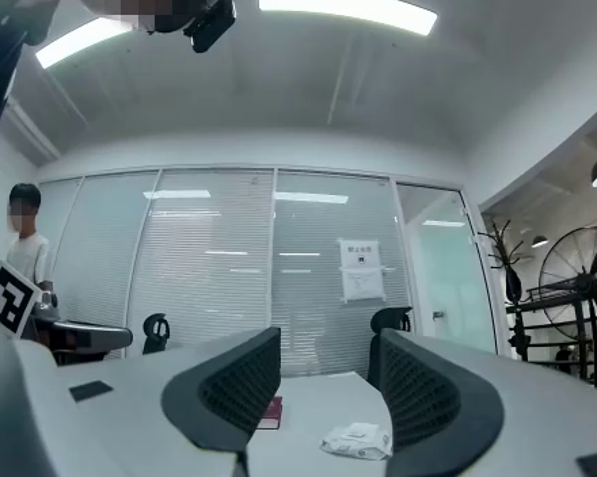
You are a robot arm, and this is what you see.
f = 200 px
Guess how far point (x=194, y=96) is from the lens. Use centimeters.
209.8
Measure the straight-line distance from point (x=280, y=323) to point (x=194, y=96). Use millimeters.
2644
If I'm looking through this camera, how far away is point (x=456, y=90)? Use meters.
1.703
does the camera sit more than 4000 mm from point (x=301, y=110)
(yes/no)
no
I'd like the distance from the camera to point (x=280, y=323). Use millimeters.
1337
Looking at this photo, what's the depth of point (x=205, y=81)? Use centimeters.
202.7
